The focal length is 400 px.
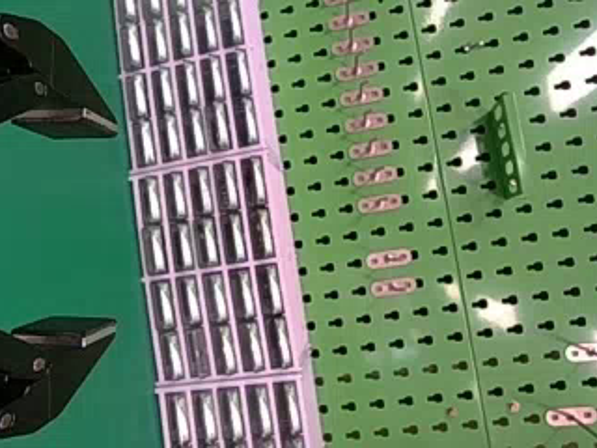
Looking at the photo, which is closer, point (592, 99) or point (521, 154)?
point (521, 154)

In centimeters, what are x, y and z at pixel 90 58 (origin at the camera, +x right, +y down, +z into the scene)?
(-30.2, -24.0, 57.6)

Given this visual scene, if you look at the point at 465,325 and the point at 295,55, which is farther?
the point at 295,55

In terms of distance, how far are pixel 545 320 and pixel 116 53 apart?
2.721 ft

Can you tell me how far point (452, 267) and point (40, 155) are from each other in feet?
2.068

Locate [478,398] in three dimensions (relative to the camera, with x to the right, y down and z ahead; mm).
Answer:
(304, 295, 679)

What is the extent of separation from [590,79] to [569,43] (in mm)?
70

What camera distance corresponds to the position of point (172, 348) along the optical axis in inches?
23.48

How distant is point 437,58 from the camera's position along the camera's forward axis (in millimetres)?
725

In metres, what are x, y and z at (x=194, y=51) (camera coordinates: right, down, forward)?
(-0.162, -0.269, 0.625)

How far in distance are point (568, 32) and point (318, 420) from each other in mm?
796

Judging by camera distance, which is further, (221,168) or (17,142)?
(221,168)

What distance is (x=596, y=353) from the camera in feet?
2.156

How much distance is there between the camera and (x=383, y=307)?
0.710m

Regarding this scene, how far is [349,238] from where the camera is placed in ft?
2.404

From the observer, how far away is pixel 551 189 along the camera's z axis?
683 millimetres

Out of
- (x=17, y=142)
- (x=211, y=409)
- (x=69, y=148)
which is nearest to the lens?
(x=17, y=142)

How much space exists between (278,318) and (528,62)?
61.1 centimetres

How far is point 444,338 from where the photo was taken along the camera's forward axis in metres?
0.692

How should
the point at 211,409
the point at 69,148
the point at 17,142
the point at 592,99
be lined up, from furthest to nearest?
the point at 592,99 > the point at 211,409 > the point at 69,148 > the point at 17,142

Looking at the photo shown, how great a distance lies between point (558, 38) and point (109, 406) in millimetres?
898

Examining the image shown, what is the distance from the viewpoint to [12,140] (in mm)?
414

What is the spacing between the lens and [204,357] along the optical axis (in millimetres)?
592
